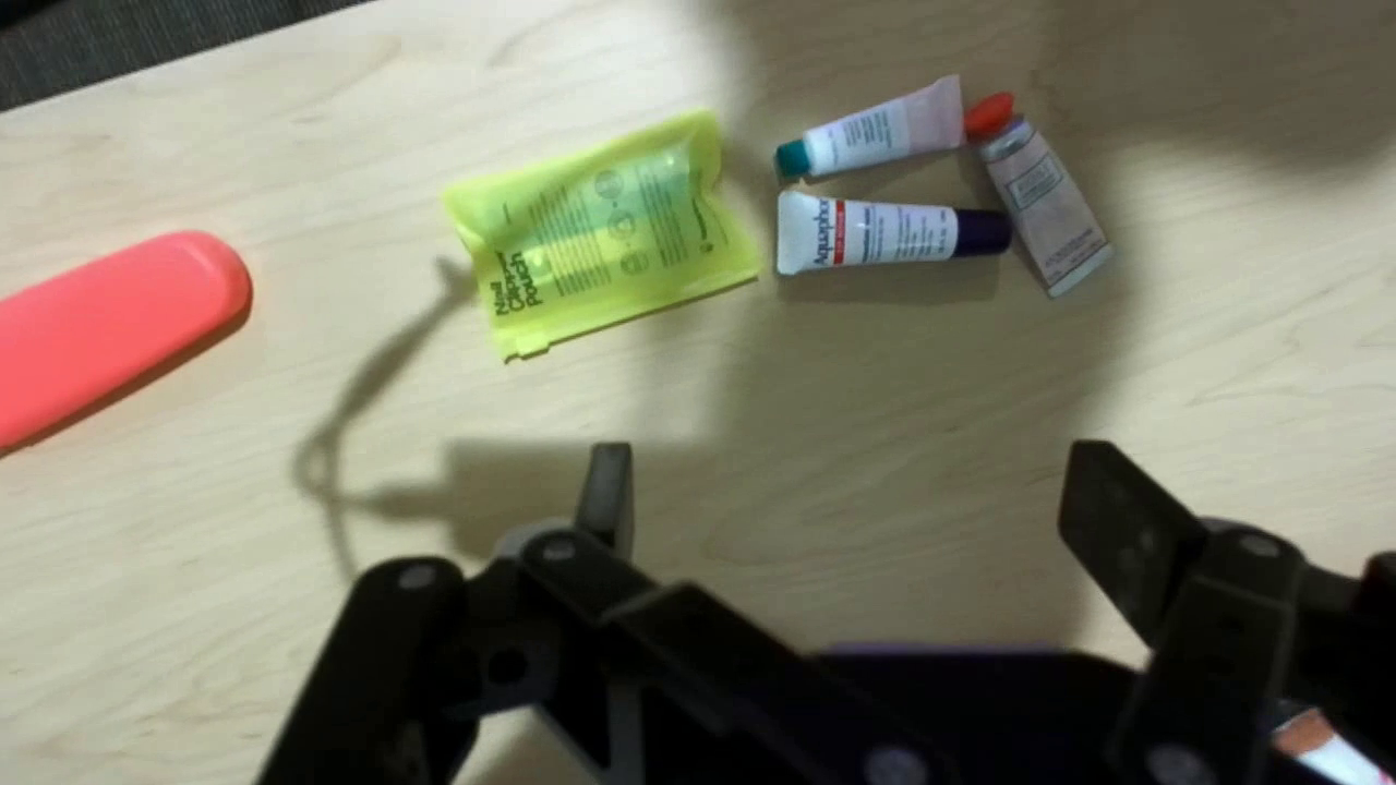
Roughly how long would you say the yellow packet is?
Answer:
8.8 cm
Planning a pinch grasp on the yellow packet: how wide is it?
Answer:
5.8 cm
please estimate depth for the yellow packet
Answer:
27.3 cm
